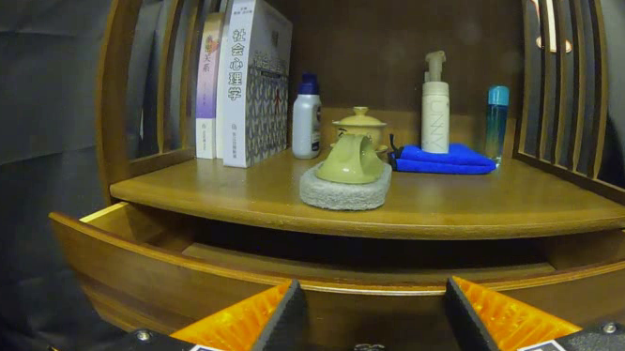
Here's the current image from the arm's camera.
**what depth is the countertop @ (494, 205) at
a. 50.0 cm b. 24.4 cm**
b.

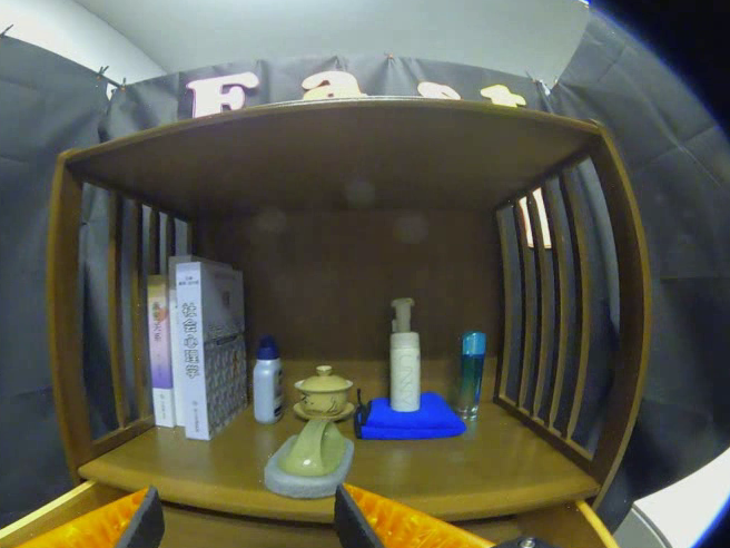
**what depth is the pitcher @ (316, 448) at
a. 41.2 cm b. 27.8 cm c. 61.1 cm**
b.

